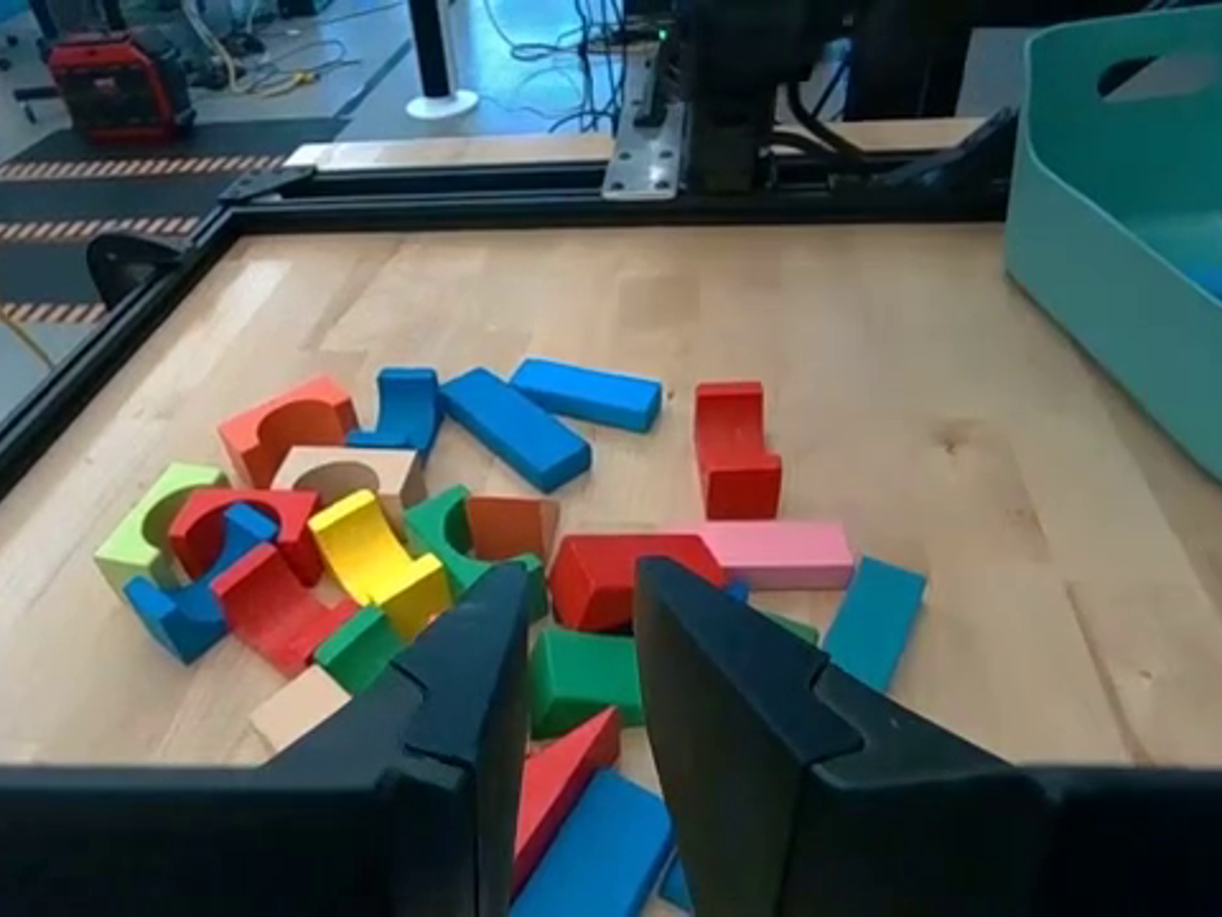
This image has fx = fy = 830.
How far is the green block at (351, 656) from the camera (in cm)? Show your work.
Real size: about 2.7 cm
Endpoints: (332, 676), (386, 622)
Size in pixels = sqrt((386 - 332)^2 + (676 - 622)^2) = 76 px
Depth = focal length * real size / size in pixels = 830 * 2.7 / 76 = 29.5 cm
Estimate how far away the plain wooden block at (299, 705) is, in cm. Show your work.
Real size: about 2.8 cm
Endpoints: (262, 734), (333, 681)
Size in pixels = sqrt((333 - 262)^2 + (734 - 681)^2) = 89 px
Depth = focal length * real size / size in pixels = 830 * 2.8 / 89 = 26.1 cm
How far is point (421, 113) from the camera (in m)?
3.463
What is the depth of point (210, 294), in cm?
57.3
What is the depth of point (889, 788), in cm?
4.7
